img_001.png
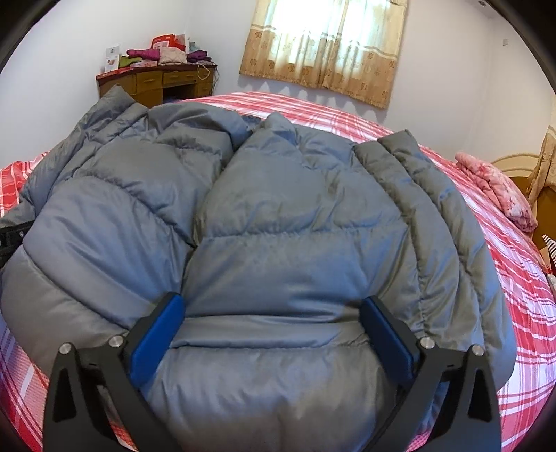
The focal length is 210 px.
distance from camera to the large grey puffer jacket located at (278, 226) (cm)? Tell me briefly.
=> Somewhere near 11.6 cm.
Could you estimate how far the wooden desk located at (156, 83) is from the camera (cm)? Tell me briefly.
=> Maybe 118.3 cm.
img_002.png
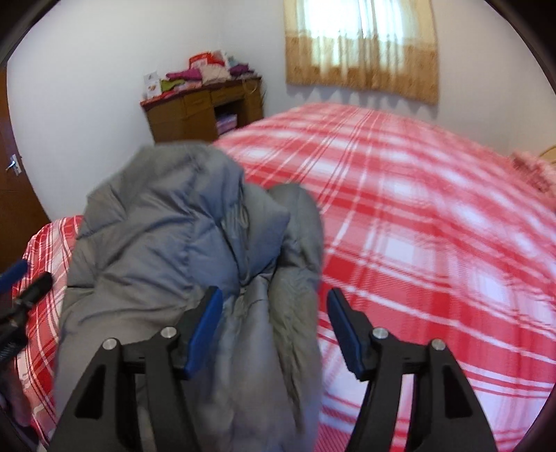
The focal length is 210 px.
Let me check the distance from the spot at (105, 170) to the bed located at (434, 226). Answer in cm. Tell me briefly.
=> Roughly 208.1 cm.
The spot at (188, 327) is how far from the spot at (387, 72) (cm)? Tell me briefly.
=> That's roughly 211.6 cm.
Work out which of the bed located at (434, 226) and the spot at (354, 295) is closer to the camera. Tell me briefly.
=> The spot at (354, 295), I think.
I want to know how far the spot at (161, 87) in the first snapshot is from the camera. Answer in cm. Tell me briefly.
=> Looks like 124.9 cm.
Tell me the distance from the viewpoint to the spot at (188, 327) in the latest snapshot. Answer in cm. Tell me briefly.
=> That's 7.8 cm.
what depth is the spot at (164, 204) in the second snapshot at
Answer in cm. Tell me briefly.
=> Its depth is about 15.6 cm.
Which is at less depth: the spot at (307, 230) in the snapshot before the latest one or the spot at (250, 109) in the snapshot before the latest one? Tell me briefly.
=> Pretty sure it's the spot at (307, 230) in the snapshot before the latest one.
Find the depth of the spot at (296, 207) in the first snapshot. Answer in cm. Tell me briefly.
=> 12.3 cm from the camera.
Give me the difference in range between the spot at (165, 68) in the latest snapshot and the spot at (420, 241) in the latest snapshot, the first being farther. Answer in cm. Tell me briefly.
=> 115.1 cm farther.
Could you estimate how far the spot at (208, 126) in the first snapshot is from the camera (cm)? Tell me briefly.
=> Its depth is about 17.3 cm.
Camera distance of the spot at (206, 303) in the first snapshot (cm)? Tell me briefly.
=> That's 10.0 cm.
